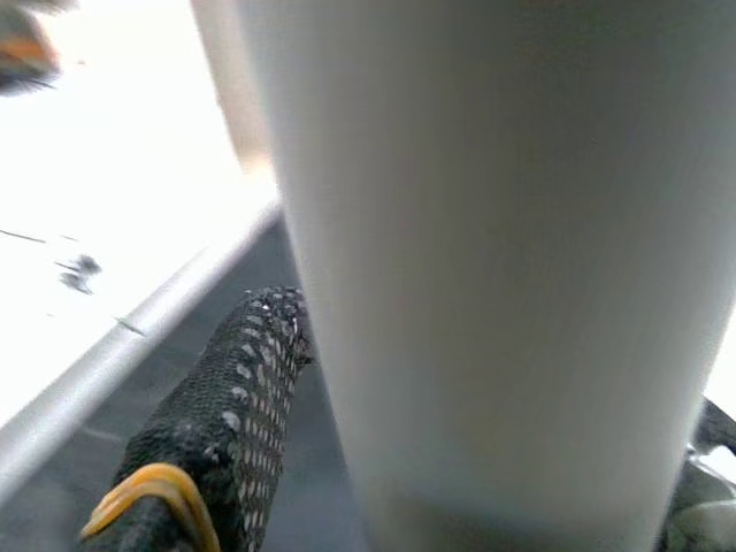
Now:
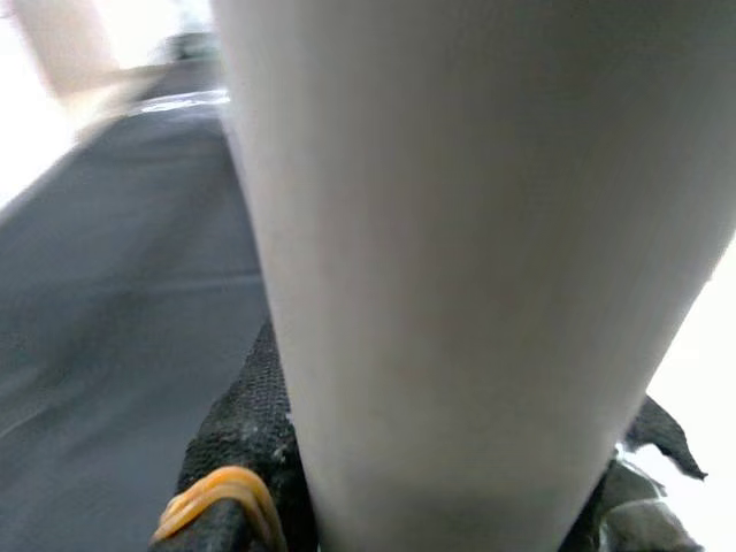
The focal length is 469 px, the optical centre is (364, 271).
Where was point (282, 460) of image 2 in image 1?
on the gripper
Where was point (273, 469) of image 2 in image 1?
on the gripper
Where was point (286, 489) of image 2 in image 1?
on the gripper
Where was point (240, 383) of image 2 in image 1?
on the gripper
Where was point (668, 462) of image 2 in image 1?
out of view
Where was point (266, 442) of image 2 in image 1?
on the gripper
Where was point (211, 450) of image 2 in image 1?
on the gripper
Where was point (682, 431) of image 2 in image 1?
out of view
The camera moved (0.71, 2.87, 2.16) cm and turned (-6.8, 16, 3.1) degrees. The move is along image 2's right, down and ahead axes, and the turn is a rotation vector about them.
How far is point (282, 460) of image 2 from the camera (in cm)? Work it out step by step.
In image 1: it moves with the camera, so can't triangulate
Depth by eye: about 6.3 cm
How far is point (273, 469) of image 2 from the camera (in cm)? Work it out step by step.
In image 1: it moves with the camera, so can't triangulate
Depth by eye: about 6.2 cm
